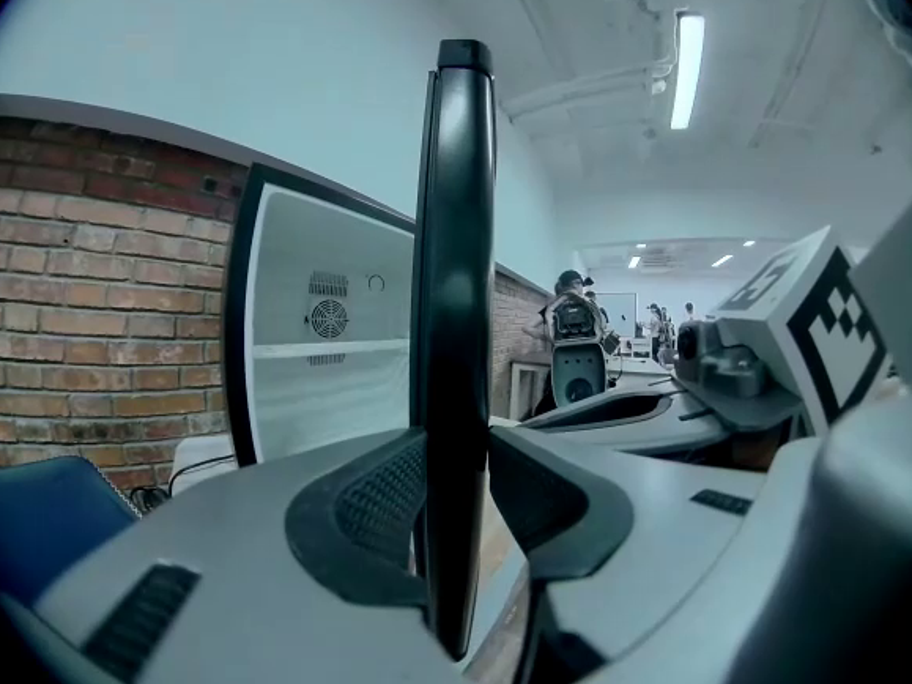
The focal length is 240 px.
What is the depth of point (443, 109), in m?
0.103
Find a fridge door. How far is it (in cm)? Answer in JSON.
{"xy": [462, 265], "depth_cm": 10.2}
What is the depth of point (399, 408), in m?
0.633
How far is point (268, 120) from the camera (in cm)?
39.4
